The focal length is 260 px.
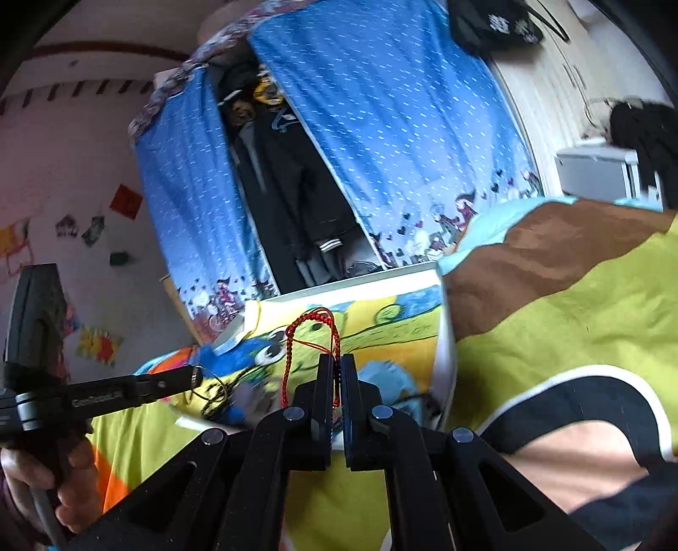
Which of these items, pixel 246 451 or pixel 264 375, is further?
pixel 264 375

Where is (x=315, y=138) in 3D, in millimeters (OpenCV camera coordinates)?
(-67, -521, 757)

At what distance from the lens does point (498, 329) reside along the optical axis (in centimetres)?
21.5

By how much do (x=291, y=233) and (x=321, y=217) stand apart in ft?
0.419

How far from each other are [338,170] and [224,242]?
1.857 ft

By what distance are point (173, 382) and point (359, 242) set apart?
1.037m

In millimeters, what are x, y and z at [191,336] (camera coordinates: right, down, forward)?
(-1449, 416, 2336)

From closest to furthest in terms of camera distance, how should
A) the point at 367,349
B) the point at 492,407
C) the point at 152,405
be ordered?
the point at 492,407 < the point at 367,349 < the point at 152,405

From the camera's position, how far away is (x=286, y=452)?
64mm

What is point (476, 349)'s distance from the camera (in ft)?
0.709

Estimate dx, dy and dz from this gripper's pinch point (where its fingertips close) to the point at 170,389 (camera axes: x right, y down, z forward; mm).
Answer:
(-118, 31, 21)

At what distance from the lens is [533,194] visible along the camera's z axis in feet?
1.989

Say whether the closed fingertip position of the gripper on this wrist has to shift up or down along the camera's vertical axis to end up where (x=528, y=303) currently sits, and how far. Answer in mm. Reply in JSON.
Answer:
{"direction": "up", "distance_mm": 28}

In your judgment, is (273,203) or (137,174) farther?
(137,174)

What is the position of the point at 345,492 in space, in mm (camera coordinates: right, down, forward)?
(8, 156, 164)

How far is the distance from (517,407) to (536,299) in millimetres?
111

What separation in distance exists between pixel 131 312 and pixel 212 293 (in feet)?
4.372

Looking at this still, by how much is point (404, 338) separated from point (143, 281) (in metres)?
2.496

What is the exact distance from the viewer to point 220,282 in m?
1.138

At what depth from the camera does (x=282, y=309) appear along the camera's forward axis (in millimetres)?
442

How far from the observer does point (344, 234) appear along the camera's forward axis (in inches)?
41.68

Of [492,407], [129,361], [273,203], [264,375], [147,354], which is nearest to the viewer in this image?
[492,407]

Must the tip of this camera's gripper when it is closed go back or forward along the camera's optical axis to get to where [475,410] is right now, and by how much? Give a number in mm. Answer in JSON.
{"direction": "forward", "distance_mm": 44}

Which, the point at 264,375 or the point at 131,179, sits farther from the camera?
the point at 131,179

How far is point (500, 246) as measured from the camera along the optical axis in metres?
0.312

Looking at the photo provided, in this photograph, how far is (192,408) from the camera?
0.292 metres

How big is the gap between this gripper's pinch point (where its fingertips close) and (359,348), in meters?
0.173
